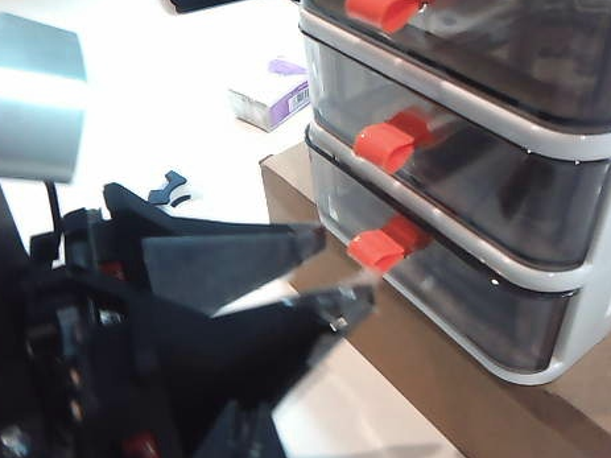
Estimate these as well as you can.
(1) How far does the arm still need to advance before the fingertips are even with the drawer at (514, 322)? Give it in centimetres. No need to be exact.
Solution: 9 cm
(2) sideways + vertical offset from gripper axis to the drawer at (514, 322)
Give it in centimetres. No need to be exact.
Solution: right: 8 cm, then down: 6 cm
